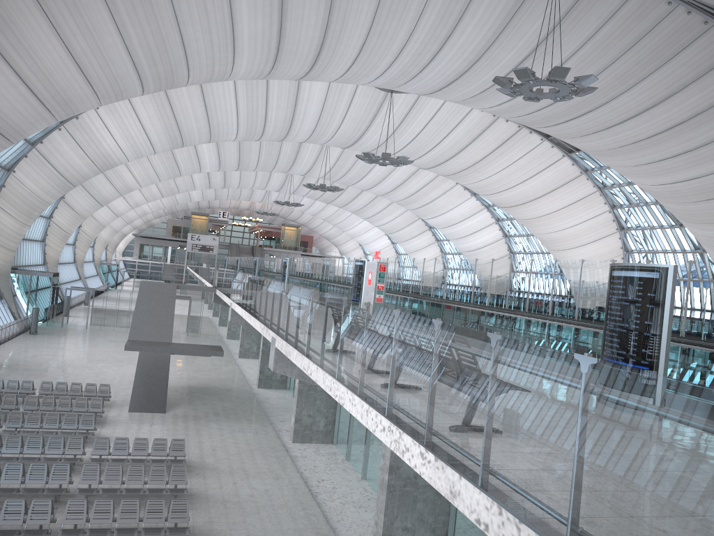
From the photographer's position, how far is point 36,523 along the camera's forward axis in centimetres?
1297

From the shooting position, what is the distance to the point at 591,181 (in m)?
48.8

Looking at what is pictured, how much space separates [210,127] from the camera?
44.6 metres

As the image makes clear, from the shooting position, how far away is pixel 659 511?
2.71 meters

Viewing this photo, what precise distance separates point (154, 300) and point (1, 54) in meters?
11.3

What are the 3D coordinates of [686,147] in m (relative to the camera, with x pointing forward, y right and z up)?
(33.87, 18.05, 6.59)

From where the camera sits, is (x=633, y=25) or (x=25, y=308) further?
(x=25, y=308)

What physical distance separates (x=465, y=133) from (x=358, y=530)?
3633cm

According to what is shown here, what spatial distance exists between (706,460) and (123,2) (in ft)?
82.8

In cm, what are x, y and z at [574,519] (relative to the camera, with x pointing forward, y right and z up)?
(324, 114, -132)

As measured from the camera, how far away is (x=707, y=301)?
33.1 feet

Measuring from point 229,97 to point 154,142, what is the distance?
686cm

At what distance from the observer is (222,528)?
48.4ft

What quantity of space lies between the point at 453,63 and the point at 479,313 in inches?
770

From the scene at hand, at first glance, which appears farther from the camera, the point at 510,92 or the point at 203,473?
the point at 510,92

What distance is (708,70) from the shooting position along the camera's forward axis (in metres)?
29.3

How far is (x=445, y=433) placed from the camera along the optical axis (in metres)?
4.79

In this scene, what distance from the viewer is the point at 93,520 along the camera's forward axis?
13.3 metres

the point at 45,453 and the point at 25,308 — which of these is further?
the point at 25,308

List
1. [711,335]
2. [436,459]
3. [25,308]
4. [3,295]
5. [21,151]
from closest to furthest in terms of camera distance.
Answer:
[436,459] < [711,335] < [21,151] < [3,295] < [25,308]

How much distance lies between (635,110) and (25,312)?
43804 millimetres

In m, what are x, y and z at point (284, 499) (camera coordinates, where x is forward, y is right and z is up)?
(17.05, -1.99, -6.37)

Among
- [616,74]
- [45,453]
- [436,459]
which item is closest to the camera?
[436,459]
